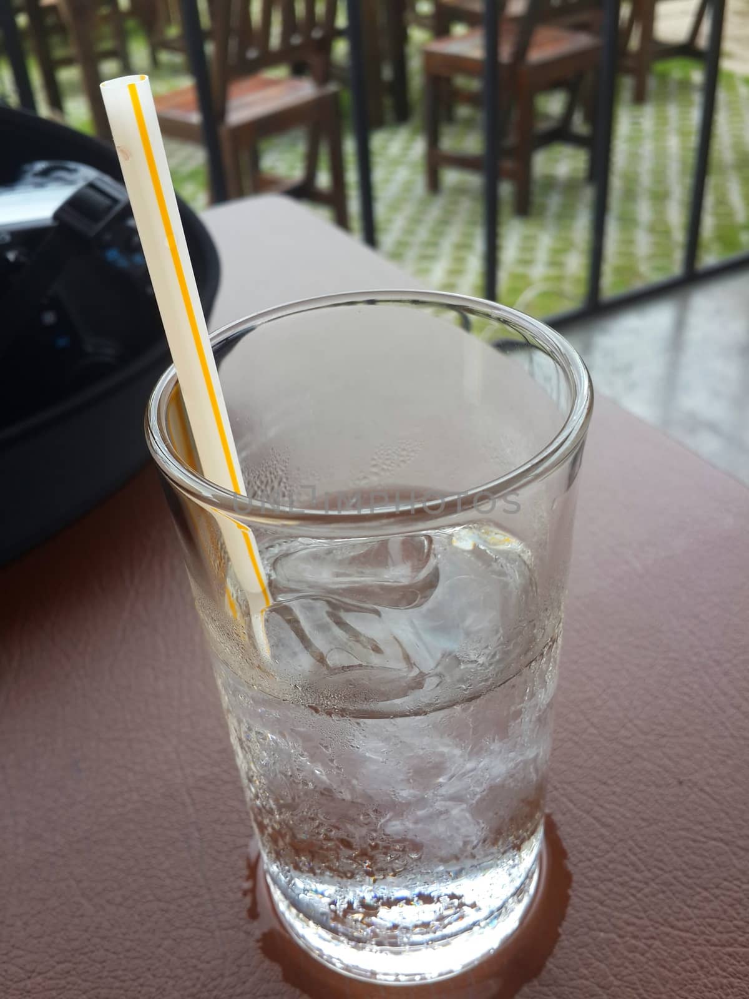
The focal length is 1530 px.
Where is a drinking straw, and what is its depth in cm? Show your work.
Location: (181, 311)
Opposite edges: (121, 79), (264, 647)
Span in pixels = √((264 - 121)² + (647 - 79)²) = 586 px
Real span ≈ 9.9 cm
Distance from the camera = focal length × real span / span in pixels = 1530 × 9.9 / 586 = 25.8 cm
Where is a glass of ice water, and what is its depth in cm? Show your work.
Location: (392, 610)
Opposite edges: (382, 296), (402, 980)
Span in pixels = √((402 - 382)² + (980 - 296)²) = 684 px
Real span ≈ 13.0 cm
Distance from the camera = focal length × real span / span in pixels = 1530 × 13.0 / 684 = 29.1 cm
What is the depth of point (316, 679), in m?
0.282
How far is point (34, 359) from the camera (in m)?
0.390
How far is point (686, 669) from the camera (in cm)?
36.2
